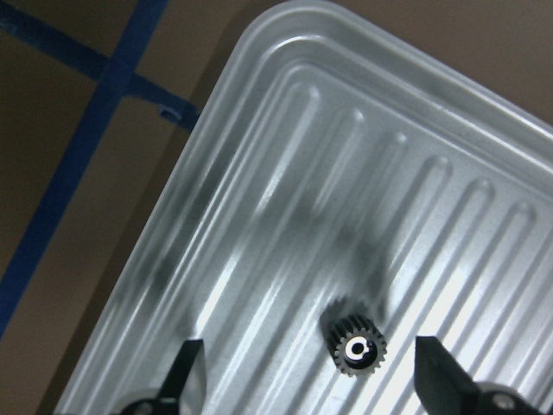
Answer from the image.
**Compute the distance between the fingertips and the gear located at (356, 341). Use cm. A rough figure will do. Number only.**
2

